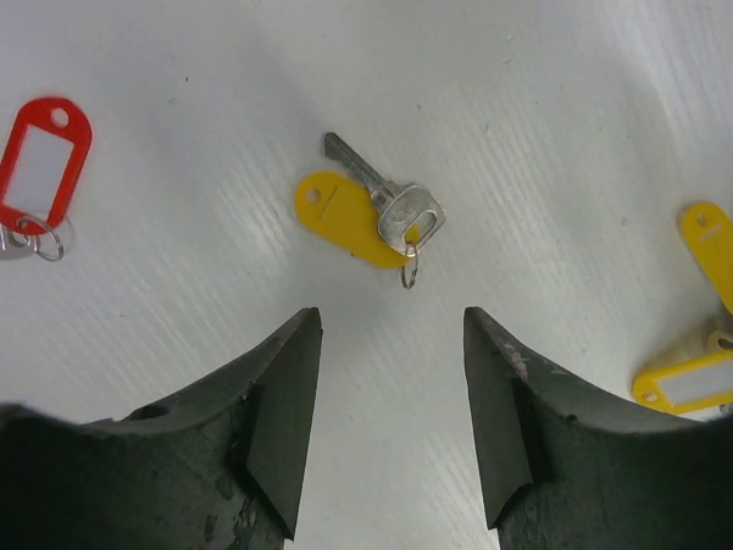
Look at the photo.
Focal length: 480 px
how far till the fingertips are even with the silver key at x=407, y=205
(1) 4.4 cm
(2) 9.5 cm
(1) 4.4 cm
Left or right: where is the yellow tag at x=714, y=239 relative to the jaws?
(1) right
(2) left
(1) right
Which way is the red tag at x=50, y=140 from the gripper, left or right?
(1) left
(2) right
(1) left
How far must the end effector move forward until its tips are level with the red tag at x=50, y=140?
(1) 5.1 cm
(2) 8.0 cm
(1) 5.1 cm
L/R offset to the silver key at x=407, y=205 from the tips (cm)?
0.6 cm to the right
